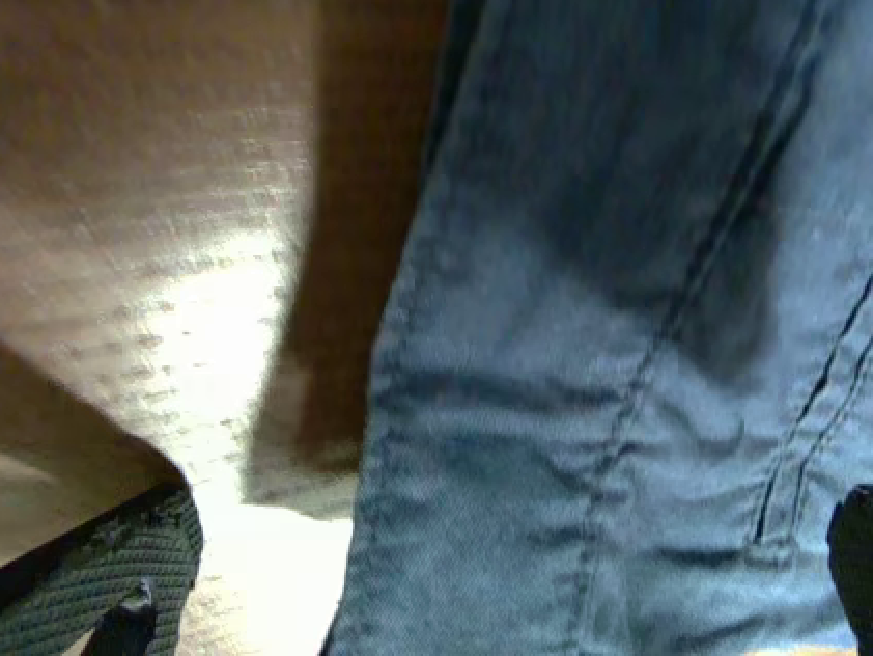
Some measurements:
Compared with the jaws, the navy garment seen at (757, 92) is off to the right.
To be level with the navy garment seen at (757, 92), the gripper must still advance 3.0cm.
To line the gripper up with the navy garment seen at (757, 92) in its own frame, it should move 3.6cm to the right and 5.4cm up.
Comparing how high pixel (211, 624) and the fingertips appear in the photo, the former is lower.
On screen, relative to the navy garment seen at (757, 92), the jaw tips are lower.
